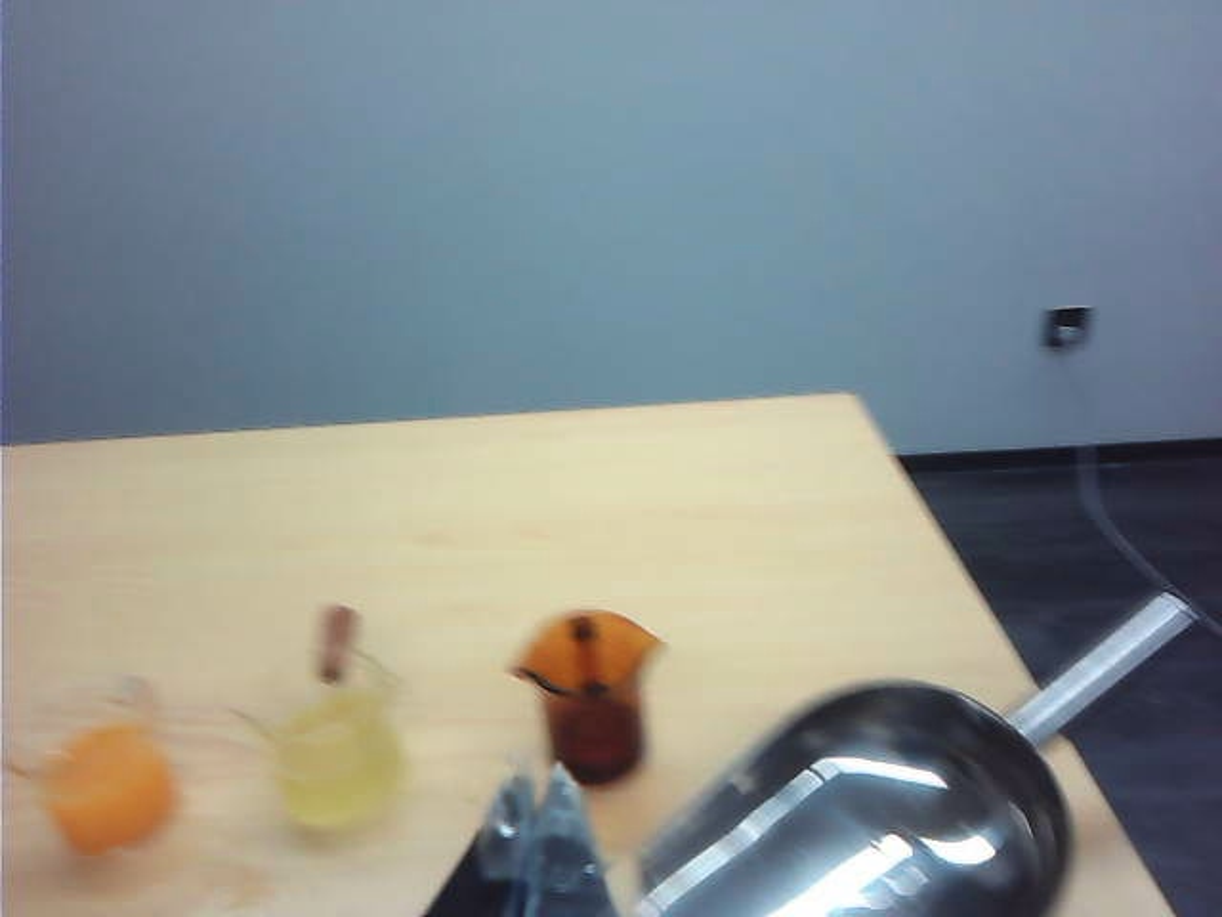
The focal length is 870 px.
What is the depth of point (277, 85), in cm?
155.6
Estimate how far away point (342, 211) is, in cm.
167.9
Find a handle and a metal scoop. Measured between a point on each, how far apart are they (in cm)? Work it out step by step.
Handle: pixel (1165, 616), depth ≈ 37.3 cm
Metal scoop: pixel (905, 801), depth ≈ 36.1 cm
Offset in the image plane ≈ 13.7 cm
Depth offset = 37.3 - 36.1 = 1.2 cm
Distance = sqrt(offset in the image plane^2 + depth offset^2) = sqrt(13.7^2 + 1.2^2) = 13.8 cm
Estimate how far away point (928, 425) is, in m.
2.026
